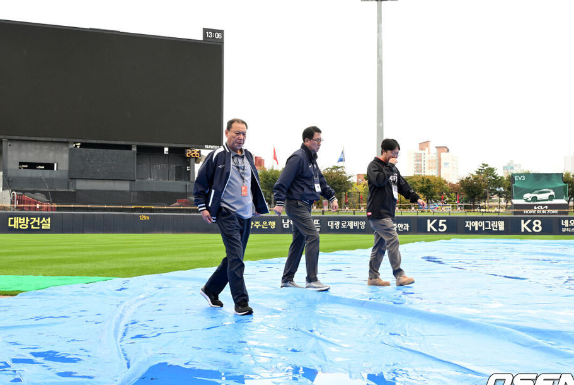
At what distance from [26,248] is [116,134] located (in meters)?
31.9

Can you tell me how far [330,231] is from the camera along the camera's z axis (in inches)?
1140

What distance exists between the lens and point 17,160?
4580 centimetres

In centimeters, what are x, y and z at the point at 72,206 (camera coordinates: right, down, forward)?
(-1483, 94, 3483)

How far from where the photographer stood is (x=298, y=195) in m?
6.27

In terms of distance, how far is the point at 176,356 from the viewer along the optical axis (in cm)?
352

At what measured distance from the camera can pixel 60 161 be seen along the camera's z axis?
154 feet

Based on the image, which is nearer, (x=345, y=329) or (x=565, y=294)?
(x=345, y=329)

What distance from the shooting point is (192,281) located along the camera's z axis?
283 inches

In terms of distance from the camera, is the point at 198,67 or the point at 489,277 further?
the point at 198,67

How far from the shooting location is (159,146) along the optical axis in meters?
47.2

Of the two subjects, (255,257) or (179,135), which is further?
(179,135)

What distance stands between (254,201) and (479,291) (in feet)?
10.0

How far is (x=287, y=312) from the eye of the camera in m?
5.11

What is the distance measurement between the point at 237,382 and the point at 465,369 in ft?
4.70

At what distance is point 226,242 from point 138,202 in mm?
44742

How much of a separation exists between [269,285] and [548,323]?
3.51 m

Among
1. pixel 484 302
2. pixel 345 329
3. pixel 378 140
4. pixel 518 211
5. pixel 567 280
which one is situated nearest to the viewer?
pixel 345 329

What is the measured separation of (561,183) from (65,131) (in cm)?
3986

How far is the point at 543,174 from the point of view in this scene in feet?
122

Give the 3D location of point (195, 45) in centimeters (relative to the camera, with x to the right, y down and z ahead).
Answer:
(-819, -1312, 4533)

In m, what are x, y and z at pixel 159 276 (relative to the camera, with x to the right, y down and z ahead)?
(-1.94, 1.27, 7.71)

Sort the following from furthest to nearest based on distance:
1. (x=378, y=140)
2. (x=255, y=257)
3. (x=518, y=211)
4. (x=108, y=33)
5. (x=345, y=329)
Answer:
(x=108, y=33) > (x=518, y=211) > (x=378, y=140) > (x=255, y=257) > (x=345, y=329)
